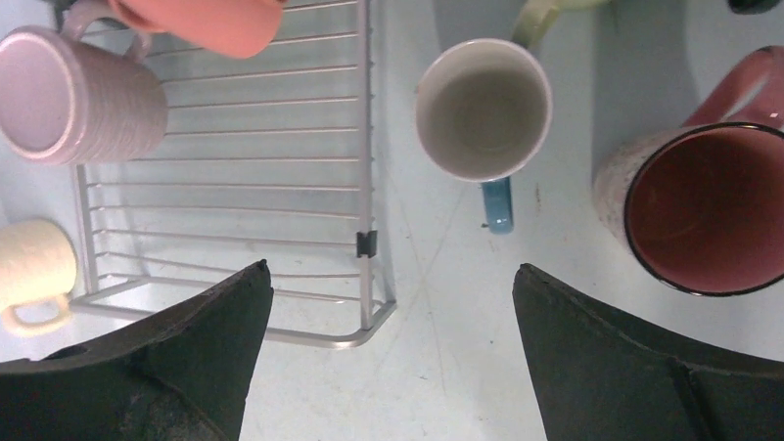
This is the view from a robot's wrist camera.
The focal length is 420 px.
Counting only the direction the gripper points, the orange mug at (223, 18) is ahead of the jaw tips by 21 cm.
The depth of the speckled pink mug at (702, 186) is 30 cm.
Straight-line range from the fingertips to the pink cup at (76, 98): 29 cm.
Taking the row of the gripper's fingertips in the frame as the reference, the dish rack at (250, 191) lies above it.
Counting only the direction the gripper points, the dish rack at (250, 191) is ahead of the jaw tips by 21 cm.
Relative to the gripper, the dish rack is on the left.
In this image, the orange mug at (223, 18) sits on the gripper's left.
